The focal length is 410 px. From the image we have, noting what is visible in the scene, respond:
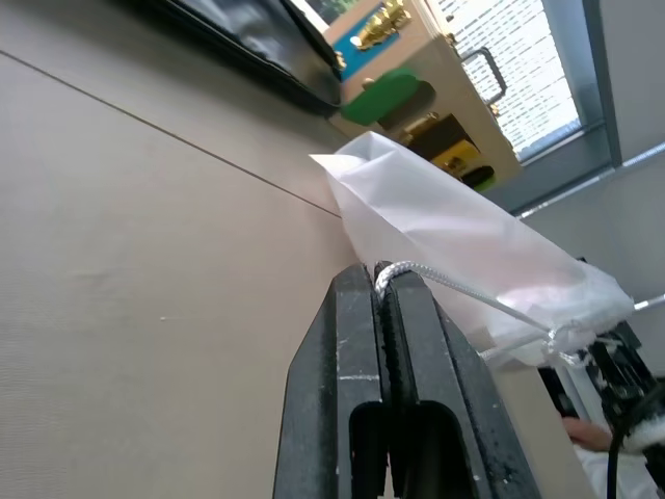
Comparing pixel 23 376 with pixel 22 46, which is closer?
pixel 23 376

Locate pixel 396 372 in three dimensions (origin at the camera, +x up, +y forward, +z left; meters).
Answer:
(-0.019, 0.065, -0.010)

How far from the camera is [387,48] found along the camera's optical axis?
407 millimetres

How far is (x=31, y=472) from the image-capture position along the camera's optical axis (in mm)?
102

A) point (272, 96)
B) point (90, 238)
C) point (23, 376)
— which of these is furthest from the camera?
point (272, 96)

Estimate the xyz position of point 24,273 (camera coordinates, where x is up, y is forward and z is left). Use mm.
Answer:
(-7, 122, 92)

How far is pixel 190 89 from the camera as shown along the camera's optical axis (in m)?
0.239

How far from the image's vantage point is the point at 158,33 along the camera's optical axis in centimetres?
23.5

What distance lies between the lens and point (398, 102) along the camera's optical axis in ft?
1.368

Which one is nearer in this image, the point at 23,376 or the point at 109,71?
the point at 23,376

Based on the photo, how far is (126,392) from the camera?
129mm

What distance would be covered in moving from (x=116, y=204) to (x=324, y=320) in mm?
126

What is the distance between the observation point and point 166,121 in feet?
0.683

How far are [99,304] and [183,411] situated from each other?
0.046 meters

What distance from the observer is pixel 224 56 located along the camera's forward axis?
0.839 feet

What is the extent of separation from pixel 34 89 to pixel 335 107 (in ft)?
0.866

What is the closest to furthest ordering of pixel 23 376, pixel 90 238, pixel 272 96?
pixel 23 376 → pixel 90 238 → pixel 272 96

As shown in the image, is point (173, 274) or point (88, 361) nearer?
point (88, 361)

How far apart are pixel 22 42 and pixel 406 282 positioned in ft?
0.589

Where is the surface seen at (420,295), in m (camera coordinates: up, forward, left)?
(-0.009, 0.077, -0.017)

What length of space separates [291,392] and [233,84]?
0.267m

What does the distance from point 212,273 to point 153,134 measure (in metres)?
0.076

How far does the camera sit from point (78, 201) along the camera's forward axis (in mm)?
148
